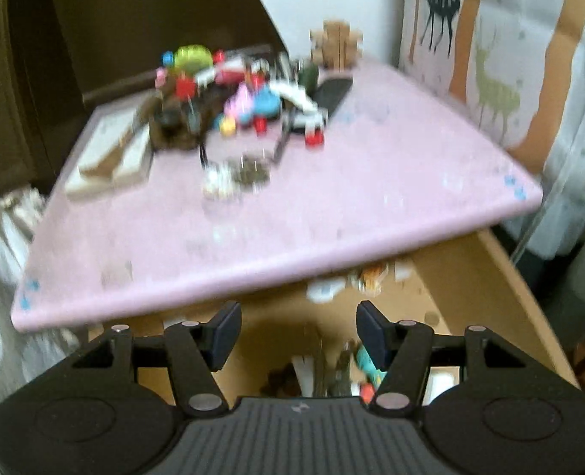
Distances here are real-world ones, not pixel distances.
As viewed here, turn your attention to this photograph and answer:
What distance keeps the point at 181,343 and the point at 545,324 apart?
265 millimetres

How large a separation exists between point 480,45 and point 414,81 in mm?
153

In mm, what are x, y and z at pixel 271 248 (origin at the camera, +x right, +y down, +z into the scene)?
(-14, 7, 203)

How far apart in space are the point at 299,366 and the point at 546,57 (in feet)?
1.248

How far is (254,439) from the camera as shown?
0.163 feet

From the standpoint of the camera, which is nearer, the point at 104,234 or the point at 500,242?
the point at 104,234

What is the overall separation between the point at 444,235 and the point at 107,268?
0.242 meters

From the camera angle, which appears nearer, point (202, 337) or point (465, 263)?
point (202, 337)

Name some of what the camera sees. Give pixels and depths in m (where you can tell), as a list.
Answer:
- teal toy microphone (366, 363)
- open drawer (494, 288): 0.241 m
- deer-print curtain (516, 54): 0.207 m
- dark cabinet (68, 33): 0.299 m
- flat box (135, 160): 0.254 m

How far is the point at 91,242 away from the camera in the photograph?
21.5 centimetres

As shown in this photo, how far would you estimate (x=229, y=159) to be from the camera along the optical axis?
26.6 centimetres

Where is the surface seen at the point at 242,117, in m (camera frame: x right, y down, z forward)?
(-0.048, -0.115, 0.287)

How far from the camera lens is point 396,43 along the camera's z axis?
0.481m

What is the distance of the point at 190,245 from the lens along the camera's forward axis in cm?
20.8

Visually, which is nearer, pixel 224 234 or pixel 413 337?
pixel 413 337

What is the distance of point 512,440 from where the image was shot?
4.0cm

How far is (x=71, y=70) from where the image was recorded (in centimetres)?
33.8

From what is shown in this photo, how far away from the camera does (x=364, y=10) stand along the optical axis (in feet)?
1.399
